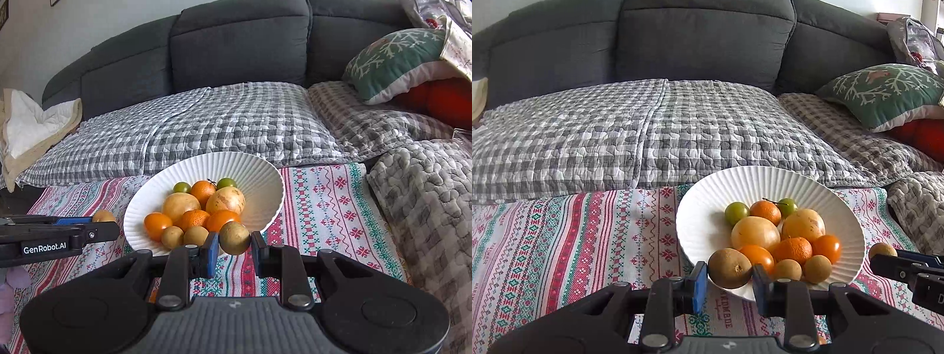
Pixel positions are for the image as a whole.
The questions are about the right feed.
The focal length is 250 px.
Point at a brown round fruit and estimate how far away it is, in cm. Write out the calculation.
Position in the image: (731, 269)
Edges: (729, 248), (729, 288)
Size in the image = 288 − 248 = 40 px
Actual size ≈ 2.5 cm
Distance from the camera = focal length × actual size / size in the image = 250 × 2.5 / 40 = 15.6 cm
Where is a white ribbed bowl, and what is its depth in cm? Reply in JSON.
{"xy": [769, 182], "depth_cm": 34.0}
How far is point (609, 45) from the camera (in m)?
0.641
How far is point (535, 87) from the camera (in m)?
0.591
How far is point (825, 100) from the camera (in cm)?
71.3
